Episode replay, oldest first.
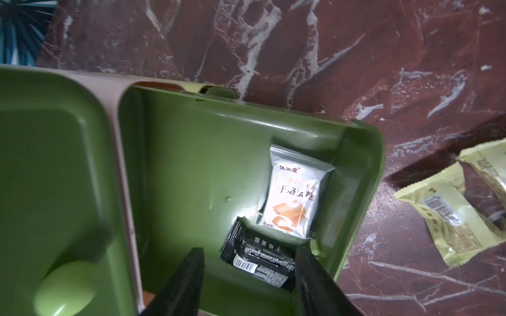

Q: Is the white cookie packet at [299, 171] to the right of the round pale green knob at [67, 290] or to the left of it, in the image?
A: Right.
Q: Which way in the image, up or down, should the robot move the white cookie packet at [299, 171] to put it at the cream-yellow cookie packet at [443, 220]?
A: Down.
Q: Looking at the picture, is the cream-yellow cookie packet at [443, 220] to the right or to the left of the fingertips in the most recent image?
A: Right.
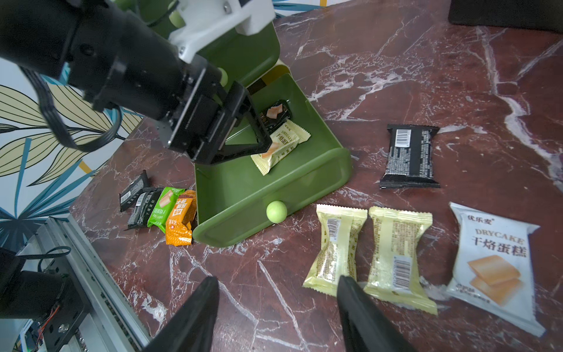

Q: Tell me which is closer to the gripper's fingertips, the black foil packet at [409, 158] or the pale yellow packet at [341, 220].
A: The pale yellow packet.
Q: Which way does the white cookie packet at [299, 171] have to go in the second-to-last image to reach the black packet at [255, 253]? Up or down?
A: Down.
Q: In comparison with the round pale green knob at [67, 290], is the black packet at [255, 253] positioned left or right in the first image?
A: Right.
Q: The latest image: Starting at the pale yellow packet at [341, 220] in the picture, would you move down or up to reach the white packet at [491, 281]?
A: Down.
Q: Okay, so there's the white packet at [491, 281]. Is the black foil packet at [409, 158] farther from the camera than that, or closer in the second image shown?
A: Farther.
